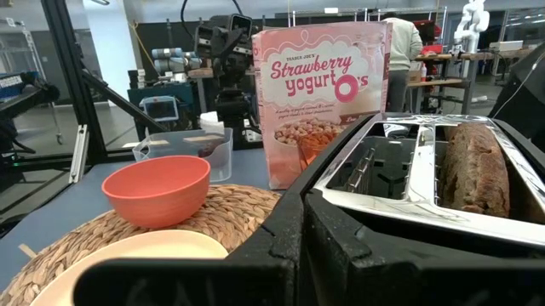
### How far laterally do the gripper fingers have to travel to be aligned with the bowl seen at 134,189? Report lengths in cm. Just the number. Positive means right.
-23.2

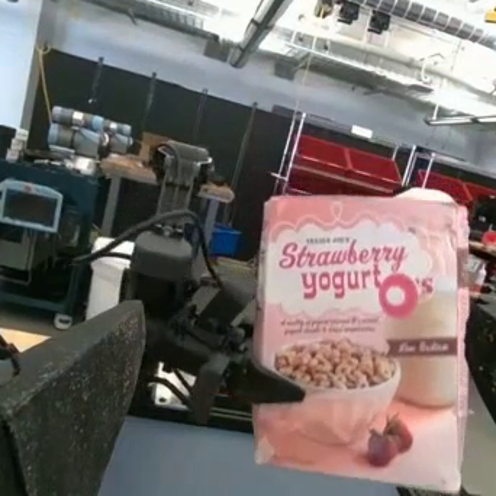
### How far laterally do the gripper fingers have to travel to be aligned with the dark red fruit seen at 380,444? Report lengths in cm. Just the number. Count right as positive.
+10.3

